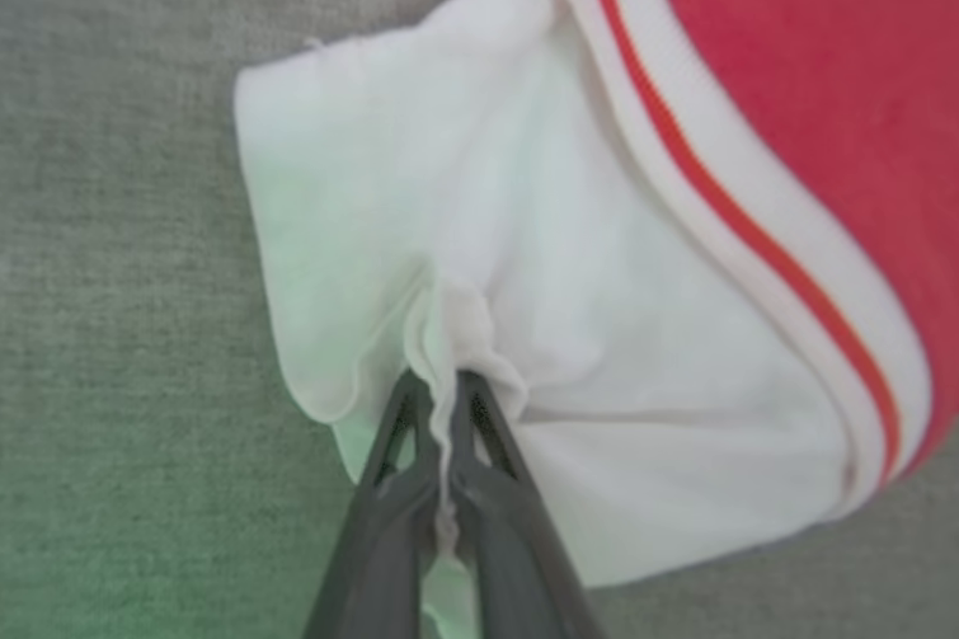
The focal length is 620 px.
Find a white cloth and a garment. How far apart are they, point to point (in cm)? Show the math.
White cloth: at (475, 245), depth ≈ 9.2 cm
Garment: at (903, 55), depth ≈ 10.7 cm
Offset in the image plane ≈ 8.5 cm
Depth offset = 10.7 - 9.2 = 1.5 cm
Distance = √(offset in the image plane² + depth offset²) = √(8.5² + 1.5²) = 8.6 cm
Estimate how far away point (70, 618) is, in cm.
9.1
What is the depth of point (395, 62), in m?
0.086
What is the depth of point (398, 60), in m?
0.086
